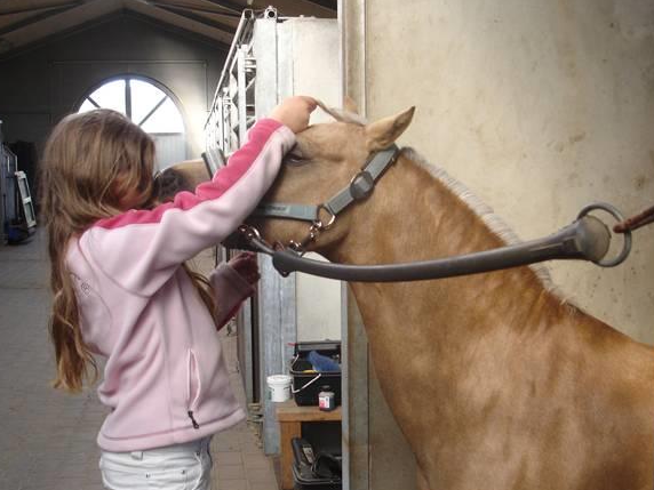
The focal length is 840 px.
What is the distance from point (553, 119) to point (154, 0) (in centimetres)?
1787

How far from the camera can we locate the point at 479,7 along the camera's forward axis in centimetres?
260

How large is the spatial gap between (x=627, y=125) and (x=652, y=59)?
22cm

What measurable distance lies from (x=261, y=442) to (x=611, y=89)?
3329 millimetres

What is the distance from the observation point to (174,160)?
2284cm

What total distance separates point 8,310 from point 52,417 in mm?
4474

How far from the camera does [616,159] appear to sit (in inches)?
107

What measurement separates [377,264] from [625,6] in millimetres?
1349

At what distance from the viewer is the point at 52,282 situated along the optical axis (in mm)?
2041

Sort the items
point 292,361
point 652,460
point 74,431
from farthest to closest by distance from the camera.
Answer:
point 74,431 → point 292,361 → point 652,460

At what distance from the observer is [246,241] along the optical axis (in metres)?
2.00

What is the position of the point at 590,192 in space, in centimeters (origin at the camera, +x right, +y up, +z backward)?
(84, 17, -271)

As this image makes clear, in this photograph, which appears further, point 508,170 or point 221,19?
point 221,19

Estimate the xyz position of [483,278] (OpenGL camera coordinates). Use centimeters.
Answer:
(36, -8, -194)

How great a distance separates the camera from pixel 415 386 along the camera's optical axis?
1.96 meters

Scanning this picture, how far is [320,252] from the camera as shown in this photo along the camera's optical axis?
80.5 inches

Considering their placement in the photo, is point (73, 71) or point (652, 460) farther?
point (73, 71)

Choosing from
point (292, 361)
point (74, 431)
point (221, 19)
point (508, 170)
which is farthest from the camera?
point (221, 19)

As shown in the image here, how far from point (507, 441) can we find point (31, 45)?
73.5 feet

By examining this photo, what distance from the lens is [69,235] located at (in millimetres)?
1982

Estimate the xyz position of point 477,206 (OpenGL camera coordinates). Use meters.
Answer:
(0.35, 0.09, -1.96)

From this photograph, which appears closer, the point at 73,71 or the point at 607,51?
the point at 607,51

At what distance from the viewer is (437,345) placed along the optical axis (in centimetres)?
194
